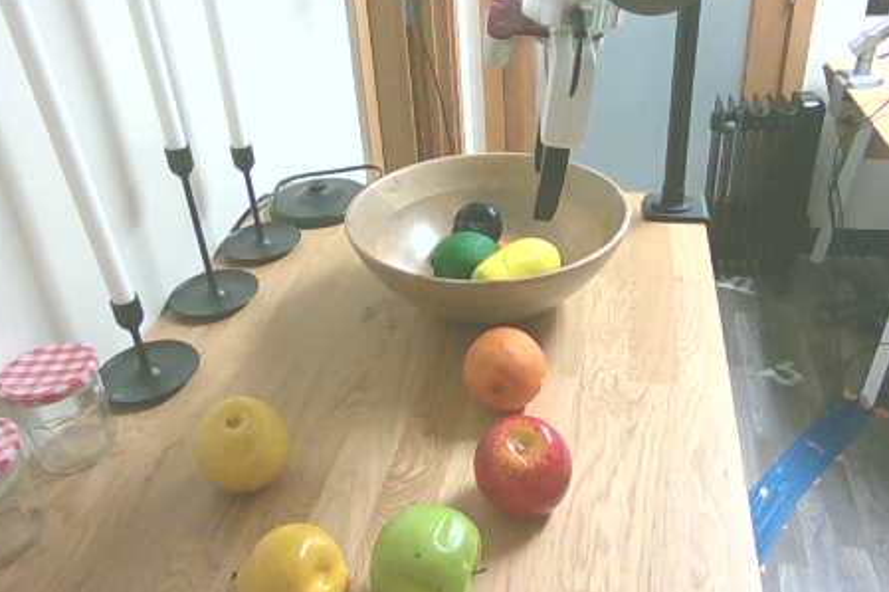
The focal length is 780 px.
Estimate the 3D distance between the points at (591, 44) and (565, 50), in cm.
2.6
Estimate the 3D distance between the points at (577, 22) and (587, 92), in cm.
5.3
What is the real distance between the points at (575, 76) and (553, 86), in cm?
2.0
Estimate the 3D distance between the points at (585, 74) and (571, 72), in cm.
1.5
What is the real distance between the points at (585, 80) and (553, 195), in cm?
13.6
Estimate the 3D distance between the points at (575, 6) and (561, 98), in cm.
7.6
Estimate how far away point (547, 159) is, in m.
0.673
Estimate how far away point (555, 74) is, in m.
0.591
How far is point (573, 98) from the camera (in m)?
0.597
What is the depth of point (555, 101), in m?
0.599
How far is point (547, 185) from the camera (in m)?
0.694
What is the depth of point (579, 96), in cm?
59.6
